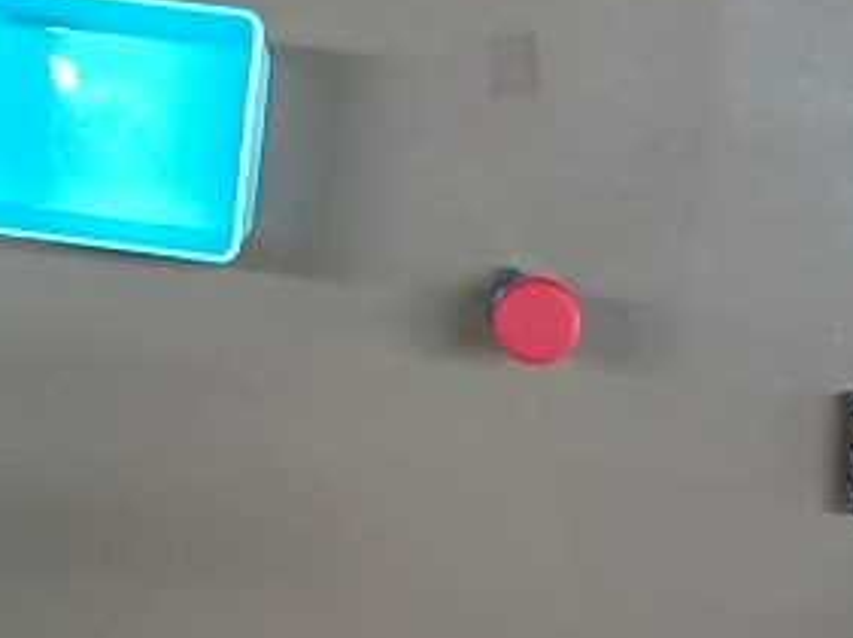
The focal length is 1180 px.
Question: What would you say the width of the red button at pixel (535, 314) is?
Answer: Approximately 39 mm

